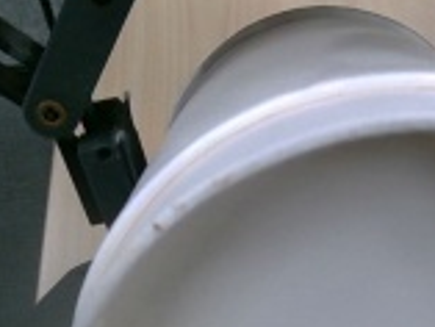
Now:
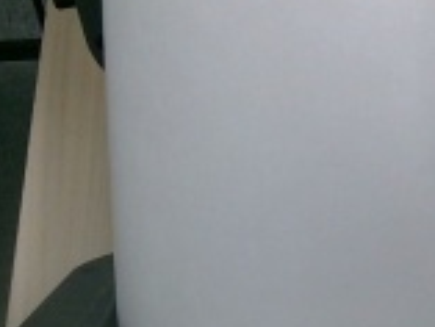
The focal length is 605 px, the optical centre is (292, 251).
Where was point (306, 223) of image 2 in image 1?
out of view
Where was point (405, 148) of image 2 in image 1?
out of view
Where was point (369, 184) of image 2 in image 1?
out of view
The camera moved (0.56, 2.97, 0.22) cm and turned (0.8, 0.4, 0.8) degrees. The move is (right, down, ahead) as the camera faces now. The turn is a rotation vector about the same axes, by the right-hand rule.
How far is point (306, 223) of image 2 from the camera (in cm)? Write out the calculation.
In image 1: out of view, so can't triangulate
Depth by eye ≈ 6.7 cm
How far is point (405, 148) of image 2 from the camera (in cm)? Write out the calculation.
In image 1: out of view, so can't triangulate
Depth by eye ≈ 6.6 cm
